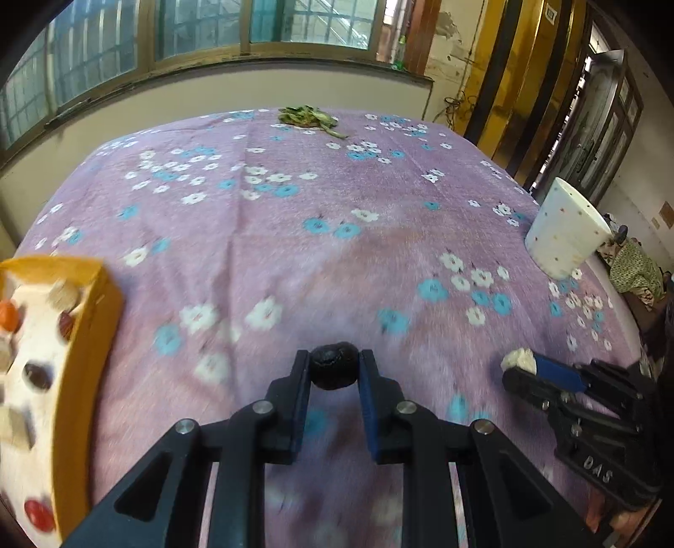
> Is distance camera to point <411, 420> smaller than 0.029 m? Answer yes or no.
No.
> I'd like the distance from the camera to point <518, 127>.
About 0.832 m from the camera.
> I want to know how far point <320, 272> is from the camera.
Close to 0.192 m.
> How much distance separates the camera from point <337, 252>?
Depth: 0.205 m.
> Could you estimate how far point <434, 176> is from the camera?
Roughly 0.330 m from the viewpoint.
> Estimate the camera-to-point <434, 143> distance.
It's roughly 0.436 m from the lens.
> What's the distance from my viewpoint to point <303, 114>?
Around 0.379 m.
